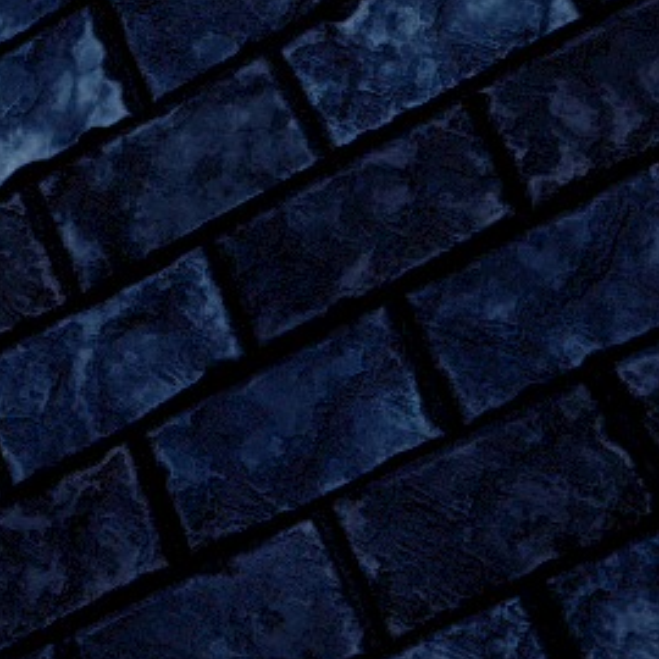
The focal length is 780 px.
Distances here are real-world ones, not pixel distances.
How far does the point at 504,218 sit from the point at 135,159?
497mm

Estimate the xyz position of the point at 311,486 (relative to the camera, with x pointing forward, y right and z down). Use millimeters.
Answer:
(969, -14, 192)

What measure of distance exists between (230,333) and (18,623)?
460 millimetres

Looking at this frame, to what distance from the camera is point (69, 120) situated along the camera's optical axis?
1.14 metres

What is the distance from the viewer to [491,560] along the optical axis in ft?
2.90

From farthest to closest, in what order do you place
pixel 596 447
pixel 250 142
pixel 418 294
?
pixel 250 142 > pixel 418 294 > pixel 596 447

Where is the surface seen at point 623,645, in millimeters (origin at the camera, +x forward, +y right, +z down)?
(823, 330, 355)

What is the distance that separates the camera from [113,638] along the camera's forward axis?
3.41ft

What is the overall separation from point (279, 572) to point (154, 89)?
65 centimetres

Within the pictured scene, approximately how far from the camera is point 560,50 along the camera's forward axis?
3.00 feet

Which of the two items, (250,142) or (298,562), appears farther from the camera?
(250,142)

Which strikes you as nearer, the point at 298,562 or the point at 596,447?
the point at 596,447

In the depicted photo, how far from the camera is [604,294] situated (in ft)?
2.85

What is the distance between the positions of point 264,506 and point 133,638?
235 millimetres

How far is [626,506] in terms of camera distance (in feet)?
2.74

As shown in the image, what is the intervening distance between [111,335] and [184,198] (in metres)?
0.20

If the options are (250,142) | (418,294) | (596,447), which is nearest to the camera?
(596,447)

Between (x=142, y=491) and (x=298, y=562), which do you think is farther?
(x=142, y=491)

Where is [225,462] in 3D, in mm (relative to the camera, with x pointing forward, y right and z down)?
(1011, -118, 166)

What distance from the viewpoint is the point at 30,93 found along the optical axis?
3.82ft

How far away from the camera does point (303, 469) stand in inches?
38.4

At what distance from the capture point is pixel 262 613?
975 millimetres

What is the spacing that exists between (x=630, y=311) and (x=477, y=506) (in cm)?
29
